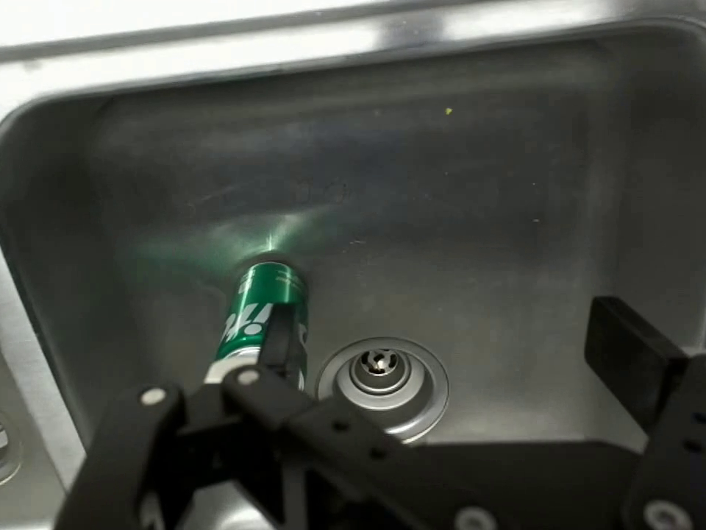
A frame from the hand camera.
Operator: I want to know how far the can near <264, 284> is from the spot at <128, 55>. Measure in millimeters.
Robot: 177 millimeters
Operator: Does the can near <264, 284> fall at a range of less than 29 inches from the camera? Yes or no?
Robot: yes
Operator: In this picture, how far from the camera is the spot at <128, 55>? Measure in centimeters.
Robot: 23.2 centimeters
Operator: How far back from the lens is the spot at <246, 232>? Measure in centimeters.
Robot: 39.8 centimeters
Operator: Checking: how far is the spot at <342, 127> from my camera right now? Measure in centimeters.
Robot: 36.6 centimeters
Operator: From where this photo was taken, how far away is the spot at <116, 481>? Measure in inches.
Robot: 3.3 inches
